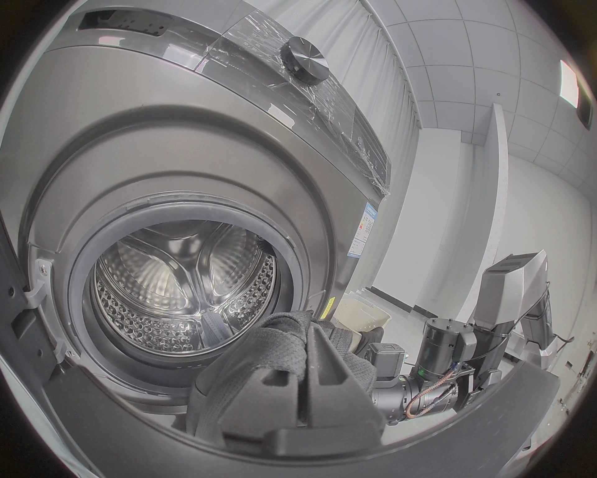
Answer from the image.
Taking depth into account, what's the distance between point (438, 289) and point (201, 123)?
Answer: 285.1 centimeters
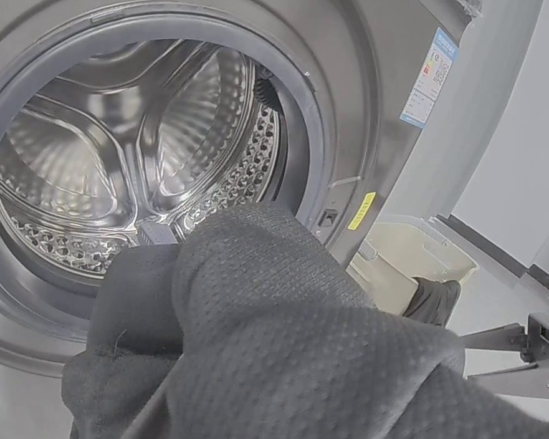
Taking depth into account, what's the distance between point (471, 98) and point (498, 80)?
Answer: 36.2 centimeters
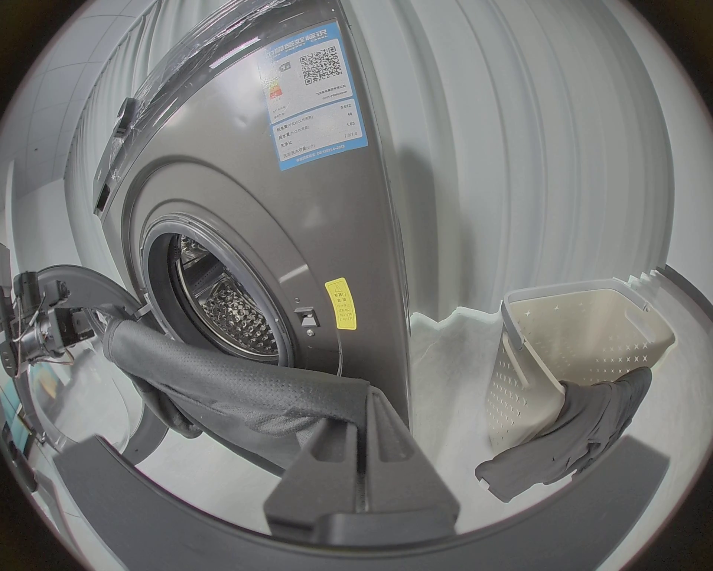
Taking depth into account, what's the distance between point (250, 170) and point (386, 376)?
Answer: 25.0 centimeters
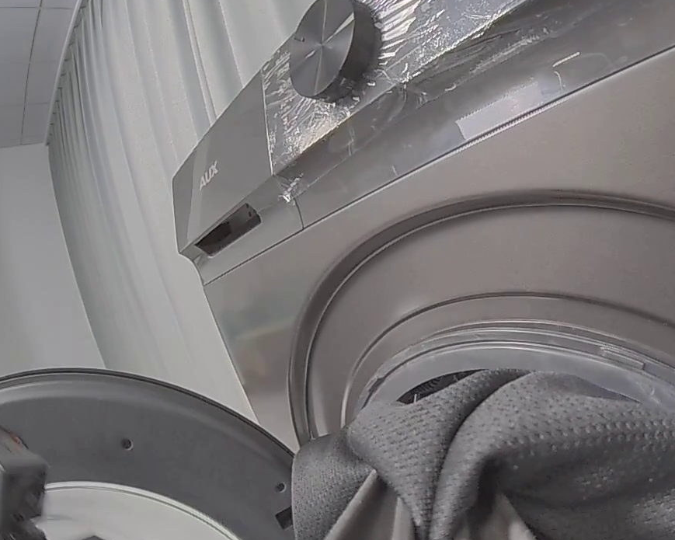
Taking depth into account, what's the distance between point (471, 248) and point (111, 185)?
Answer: 257.1 centimeters
